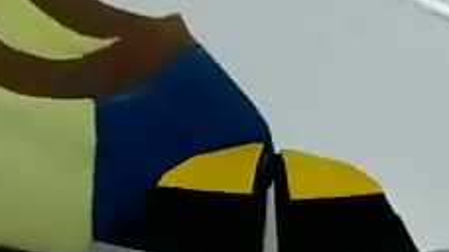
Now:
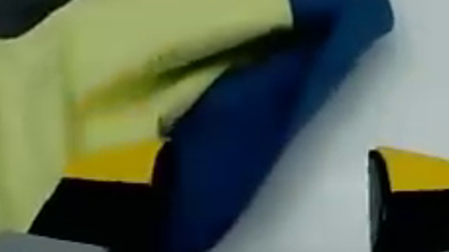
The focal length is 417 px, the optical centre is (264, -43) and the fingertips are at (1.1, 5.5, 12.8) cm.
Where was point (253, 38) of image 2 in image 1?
[27, 224]
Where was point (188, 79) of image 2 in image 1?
out of view
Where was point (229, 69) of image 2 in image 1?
out of view
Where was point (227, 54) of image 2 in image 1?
out of view
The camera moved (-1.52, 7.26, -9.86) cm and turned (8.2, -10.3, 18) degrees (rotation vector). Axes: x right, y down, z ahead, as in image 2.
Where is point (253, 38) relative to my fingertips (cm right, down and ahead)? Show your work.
Same point in image 1: (27, 224)
Lens distortion: too large to triangulate
Depth by eye ≈ 17.9 cm
Right of the camera = (x - centre x) · depth / focal length = (253 - 264) · 17.9 / 417 = -0.5 cm
Down from the camera = (y - centre y) · depth / focal length = (38 - (-43)) · 17.9 / 417 = 3.5 cm
From the fingertips = (right, down, depth) - fingertips = (-0.5, 3.5, 17.9) - (1.1, 5.5, 12.8) = (-1.6, -2.0, 5.1) cm
Would closing now pinch that exact spot? no
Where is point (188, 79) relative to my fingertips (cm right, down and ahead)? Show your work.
Same point in image 1: out of view, so can't triangulate
Depth by eye ≈ 17.6 cm
Right of the camera ≈ -3.4 cm
Down from the camera ≈ 5.4 cm
From the fingertips = (right, down, depth) - fingertips = (-3.4, 5.4, 17.6) - (1.1, 5.5, 12.8) = (-4.5, -0.1, 4.8) cm
Would closing now pinch that exact spot? no
